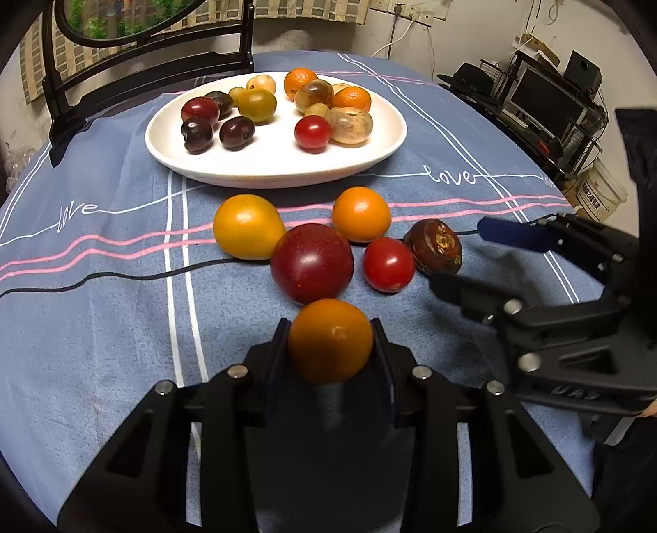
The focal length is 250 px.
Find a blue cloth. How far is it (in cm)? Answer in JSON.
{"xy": [299, 465], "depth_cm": 8.8}
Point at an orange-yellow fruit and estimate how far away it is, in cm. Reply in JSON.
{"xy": [329, 339], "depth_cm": 9.4}
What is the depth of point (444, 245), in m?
0.15
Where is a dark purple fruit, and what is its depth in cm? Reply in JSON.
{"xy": [236, 132], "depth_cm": 18.1}
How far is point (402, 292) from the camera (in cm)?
14.9
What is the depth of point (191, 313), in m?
0.12
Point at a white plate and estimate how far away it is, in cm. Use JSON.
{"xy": [272, 161], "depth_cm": 19.3}
